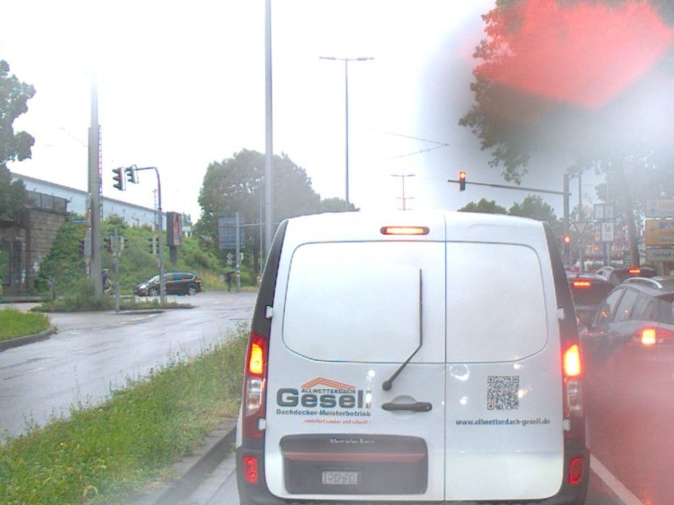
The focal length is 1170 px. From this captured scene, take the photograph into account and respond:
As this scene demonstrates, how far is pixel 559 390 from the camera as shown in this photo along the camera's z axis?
5.43 meters

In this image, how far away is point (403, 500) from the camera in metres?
5.41

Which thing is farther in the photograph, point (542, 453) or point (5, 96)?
point (5, 96)

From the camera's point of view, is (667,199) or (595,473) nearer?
(595,473)

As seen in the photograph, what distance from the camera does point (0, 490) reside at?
23.4ft

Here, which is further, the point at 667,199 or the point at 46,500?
the point at 667,199

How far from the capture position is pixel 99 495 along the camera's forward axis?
7160 millimetres

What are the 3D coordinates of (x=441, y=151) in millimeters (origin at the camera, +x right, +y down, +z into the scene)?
(488, -447, 5431)

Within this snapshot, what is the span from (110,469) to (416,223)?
117 inches

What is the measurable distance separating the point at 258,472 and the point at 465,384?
3.44 ft

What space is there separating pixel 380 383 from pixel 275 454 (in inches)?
22.9

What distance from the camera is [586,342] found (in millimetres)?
5418

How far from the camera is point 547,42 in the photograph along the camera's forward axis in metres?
32.1

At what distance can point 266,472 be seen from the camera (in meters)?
5.51

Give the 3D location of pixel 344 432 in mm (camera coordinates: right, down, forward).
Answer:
(35, 798, 5473)

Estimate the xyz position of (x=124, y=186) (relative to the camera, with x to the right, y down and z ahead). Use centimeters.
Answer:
(-1087, -320, 6137)

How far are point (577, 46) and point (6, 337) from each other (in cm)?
1652

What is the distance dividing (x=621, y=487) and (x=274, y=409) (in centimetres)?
165

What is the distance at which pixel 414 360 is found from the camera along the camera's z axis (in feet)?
17.8

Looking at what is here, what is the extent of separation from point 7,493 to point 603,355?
11.7 ft

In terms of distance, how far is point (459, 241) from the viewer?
5.52 meters

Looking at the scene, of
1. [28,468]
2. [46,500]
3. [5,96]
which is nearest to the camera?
[46,500]

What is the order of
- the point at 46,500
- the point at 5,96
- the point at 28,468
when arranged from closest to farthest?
the point at 46,500 < the point at 28,468 < the point at 5,96
